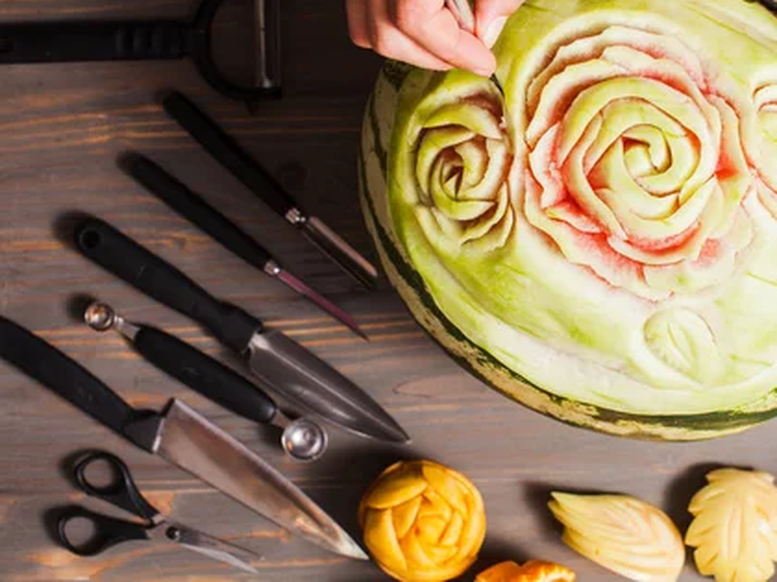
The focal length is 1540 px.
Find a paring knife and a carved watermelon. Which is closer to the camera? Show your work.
Paring knife: pixel (241, 337), depth ≈ 80.1 cm
Carved watermelon: pixel (633, 207), depth ≈ 63.3 cm
Depths: 63.3 < 80.1
Answer: carved watermelon
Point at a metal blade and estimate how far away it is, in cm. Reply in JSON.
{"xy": [245, 477], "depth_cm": 80.9}
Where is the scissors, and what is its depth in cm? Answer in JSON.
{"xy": [139, 509], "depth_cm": 81.5}
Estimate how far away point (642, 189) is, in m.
0.633
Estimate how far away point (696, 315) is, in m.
0.644
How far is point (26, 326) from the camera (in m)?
0.828
